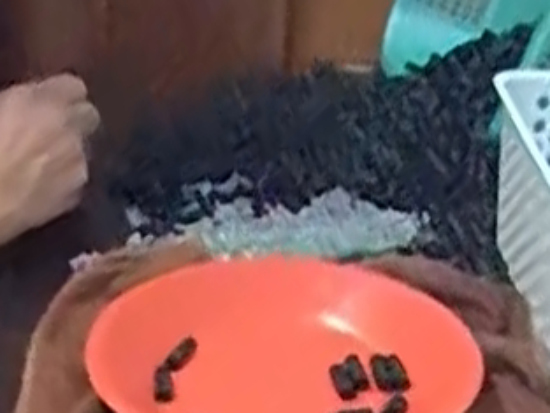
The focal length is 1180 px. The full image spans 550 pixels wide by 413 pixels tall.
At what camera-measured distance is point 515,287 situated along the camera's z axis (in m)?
0.728

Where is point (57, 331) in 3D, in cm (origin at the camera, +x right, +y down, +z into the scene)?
(-12.6, 7.2, 67.2)

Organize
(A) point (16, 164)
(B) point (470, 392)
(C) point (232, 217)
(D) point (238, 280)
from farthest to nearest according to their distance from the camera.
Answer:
(C) point (232, 217)
(A) point (16, 164)
(D) point (238, 280)
(B) point (470, 392)

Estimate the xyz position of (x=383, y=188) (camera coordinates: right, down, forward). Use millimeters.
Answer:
(80, -13, 884)

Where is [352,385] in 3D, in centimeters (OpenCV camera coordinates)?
(4.0, 9.4, 61.9)

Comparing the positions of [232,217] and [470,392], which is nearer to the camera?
[470,392]

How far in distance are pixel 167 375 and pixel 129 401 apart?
1.35 inches

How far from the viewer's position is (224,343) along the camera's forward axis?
2.131 feet

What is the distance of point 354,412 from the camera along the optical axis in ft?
1.971

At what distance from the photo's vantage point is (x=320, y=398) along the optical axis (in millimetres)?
603

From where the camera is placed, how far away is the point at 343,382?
61.9cm

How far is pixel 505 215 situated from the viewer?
2.540 ft

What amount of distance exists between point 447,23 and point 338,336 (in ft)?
2.291

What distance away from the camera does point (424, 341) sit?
2.085 ft

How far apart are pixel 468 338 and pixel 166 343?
162mm

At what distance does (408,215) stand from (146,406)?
312 millimetres

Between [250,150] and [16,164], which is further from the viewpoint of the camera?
[250,150]

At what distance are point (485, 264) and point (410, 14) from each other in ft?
1.870

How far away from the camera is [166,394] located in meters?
0.611

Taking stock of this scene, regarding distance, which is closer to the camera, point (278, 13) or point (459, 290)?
point (459, 290)

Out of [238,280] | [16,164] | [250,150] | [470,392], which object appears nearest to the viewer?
[470,392]

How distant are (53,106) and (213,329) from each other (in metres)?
0.223

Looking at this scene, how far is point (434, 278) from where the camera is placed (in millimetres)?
713
